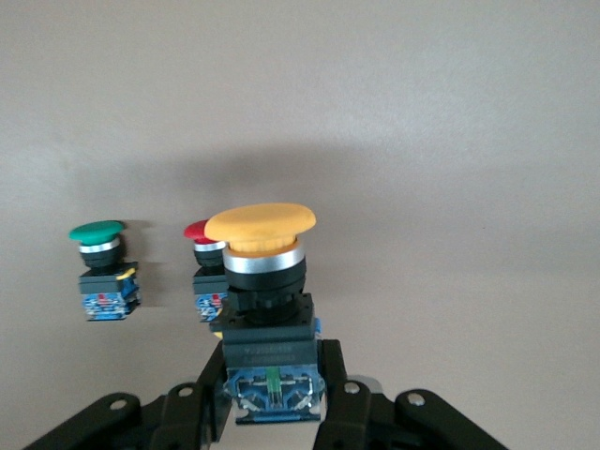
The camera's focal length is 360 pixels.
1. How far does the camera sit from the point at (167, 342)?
332 millimetres
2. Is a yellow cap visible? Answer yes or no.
yes
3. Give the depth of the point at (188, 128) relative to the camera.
284 millimetres
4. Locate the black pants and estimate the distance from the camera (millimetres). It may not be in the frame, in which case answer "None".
None
